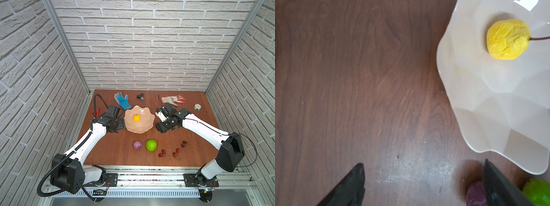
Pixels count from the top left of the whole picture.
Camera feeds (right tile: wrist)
(1) The yellow fruit at column 508, row 39 — how far ahead of the fingertips along the approach axis in cm?
Solution: 14.5cm
(2) How far to the side of the end effector does the yellow fruit at column 508, row 39 lie in cm?
Solution: right 11.6cm
(3) Gripper needs to go left or right to reach the purple fruit at column 474, row 197?
Solution: right
(4) Along the gripper's forward direction, how far do the fingertips have left to the bowl at column 526, row 112 in cm?
Solution: 12.2cm
(5) Tell me how far into the scene the purple fruit at column 474, row 197 sits, measured from the camera. Use cm.
Solution: 21.0cm
(6) left shift needed to align gripper with the bowl at column 526, row 112?
Solution: no
